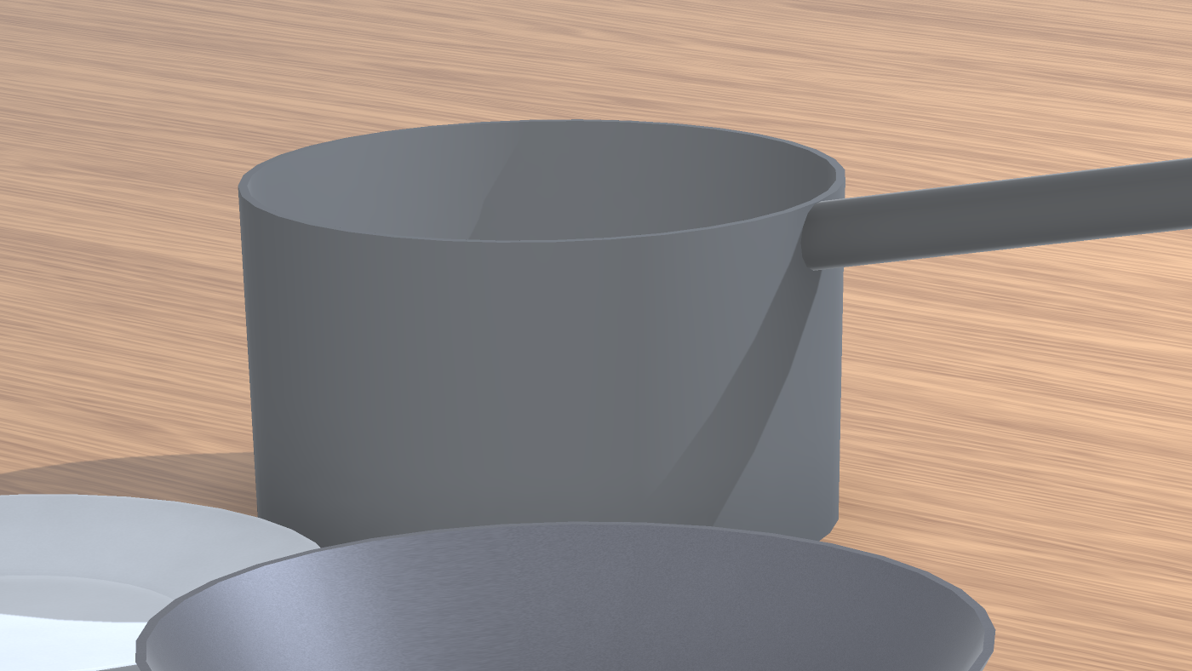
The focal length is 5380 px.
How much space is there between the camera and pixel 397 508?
1710 millimetres

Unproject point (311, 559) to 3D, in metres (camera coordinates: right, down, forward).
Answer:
(-0.084, 0.066, 1.589)

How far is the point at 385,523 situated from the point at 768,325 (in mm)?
137

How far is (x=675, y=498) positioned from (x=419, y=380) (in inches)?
3.54

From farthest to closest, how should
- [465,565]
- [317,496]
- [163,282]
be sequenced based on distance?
[163,282] > [317,496] > [465,565]

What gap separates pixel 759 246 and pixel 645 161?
16.5cm

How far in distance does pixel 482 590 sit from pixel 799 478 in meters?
0.170

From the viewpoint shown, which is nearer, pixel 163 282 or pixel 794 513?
pixel 794 513

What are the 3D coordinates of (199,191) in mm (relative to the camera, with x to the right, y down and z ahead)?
(-171, -62, 2327)

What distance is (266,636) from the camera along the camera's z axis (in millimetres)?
1566

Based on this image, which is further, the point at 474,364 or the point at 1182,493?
the point at 1182,493

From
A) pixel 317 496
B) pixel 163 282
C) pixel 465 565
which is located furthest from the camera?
pixel 163 282

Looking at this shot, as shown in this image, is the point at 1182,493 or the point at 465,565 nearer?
the point at 465,565

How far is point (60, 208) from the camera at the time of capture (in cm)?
229.7

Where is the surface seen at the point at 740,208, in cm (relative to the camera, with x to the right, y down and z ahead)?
(4.9, -4.4, 184.5)

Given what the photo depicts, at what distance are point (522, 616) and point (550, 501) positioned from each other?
0.095 metres

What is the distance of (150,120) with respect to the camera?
248.6cm

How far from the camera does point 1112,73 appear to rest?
8.396 ft

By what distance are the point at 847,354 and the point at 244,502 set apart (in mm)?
292

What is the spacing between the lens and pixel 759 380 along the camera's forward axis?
1.715 metres

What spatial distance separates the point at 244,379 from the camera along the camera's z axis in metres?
1.992

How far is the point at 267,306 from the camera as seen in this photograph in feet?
5.701

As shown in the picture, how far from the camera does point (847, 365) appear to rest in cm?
199.7
